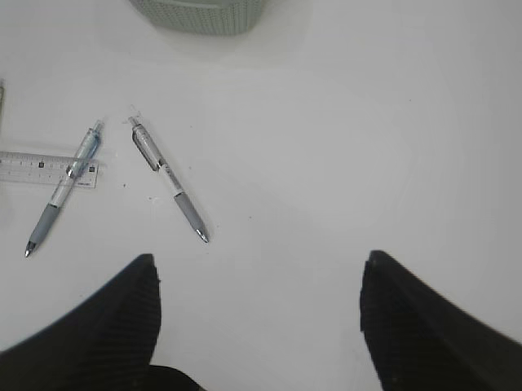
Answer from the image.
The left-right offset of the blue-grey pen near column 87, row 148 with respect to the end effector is 7 in left.
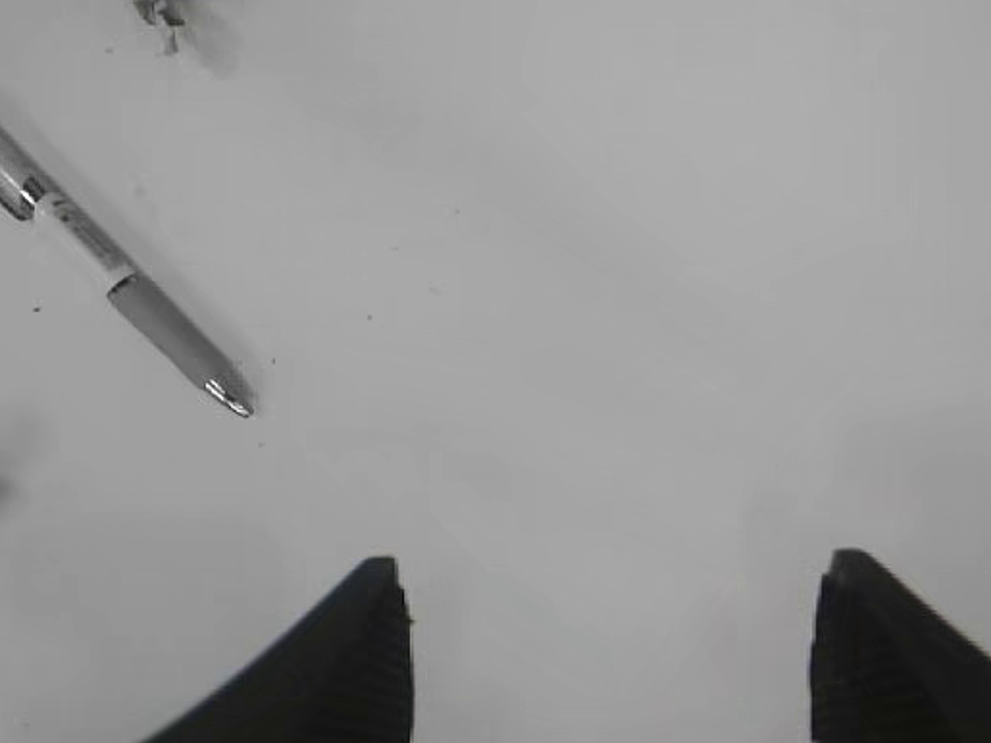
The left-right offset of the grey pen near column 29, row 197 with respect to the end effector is 7 in left.
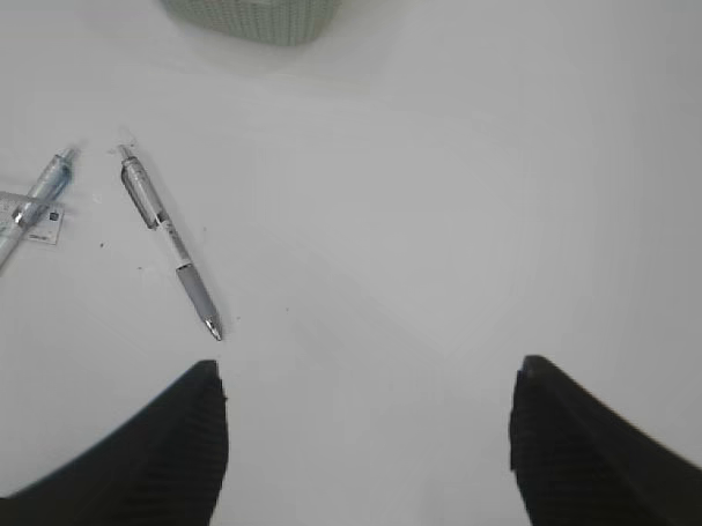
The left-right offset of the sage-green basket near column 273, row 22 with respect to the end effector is 2 in left.
